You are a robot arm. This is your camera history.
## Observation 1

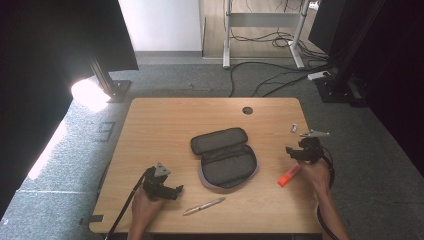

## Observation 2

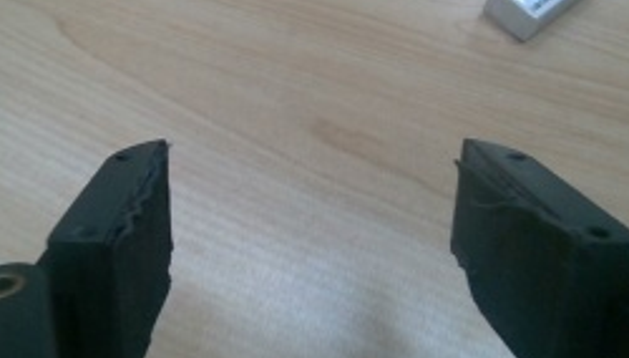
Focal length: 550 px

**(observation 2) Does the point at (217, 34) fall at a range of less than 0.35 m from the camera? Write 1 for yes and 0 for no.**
1

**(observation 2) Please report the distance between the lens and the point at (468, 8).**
0.185 m.

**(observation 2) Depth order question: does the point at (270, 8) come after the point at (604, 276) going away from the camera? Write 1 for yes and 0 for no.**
1

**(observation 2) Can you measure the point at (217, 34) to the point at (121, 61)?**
0.031 m.

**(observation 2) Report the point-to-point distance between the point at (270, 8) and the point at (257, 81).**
0.030 m.

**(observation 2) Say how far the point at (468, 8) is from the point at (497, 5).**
0.009 m.

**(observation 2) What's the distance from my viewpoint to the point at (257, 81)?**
0.165 m.

